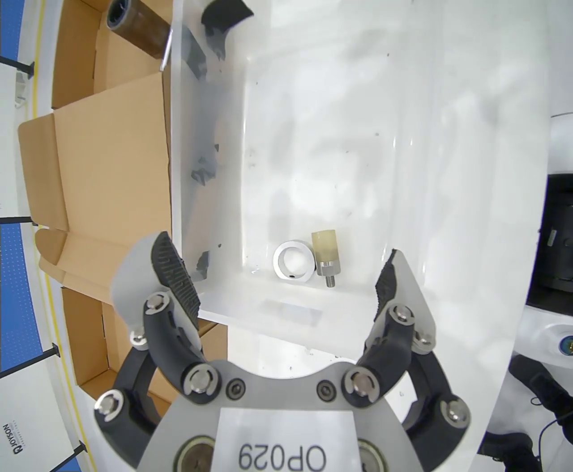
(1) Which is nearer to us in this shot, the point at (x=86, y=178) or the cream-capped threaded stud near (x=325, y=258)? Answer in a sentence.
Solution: The nearer one is the cream-capped threaded stud near (x=325, y=258).
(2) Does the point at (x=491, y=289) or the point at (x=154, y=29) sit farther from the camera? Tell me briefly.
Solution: The point at (x=154, y=29), I'd say.
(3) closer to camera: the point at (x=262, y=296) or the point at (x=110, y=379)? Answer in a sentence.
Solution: The point at (x=262, y=296) is nearer the lens.
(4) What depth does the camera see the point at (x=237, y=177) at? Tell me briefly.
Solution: 26.3 cm, roughly.
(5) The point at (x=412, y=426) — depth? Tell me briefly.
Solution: Maybe 6.3 cm.
